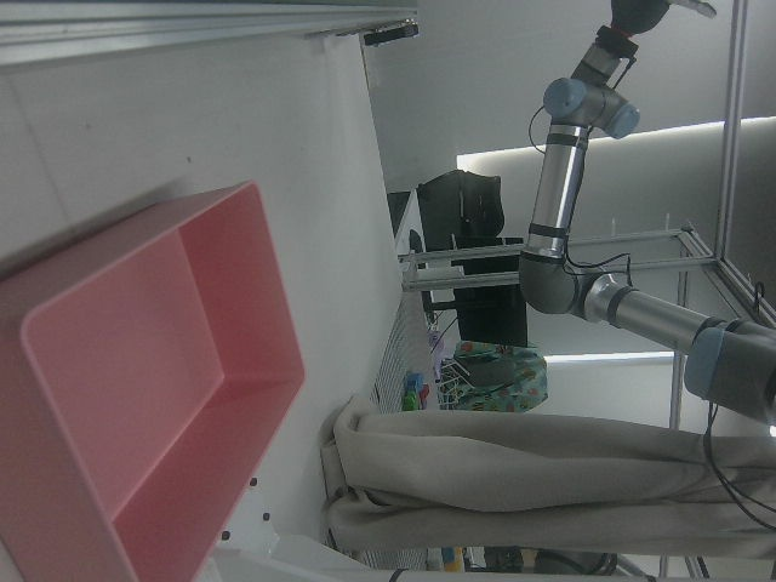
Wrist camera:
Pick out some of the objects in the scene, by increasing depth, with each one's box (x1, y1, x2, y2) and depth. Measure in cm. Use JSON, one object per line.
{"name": "pink plastic bin", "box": [0, 183, 303, 582], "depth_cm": 53.8}
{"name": "beige cloth", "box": [323, 396, 776, 558], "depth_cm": 90.7}

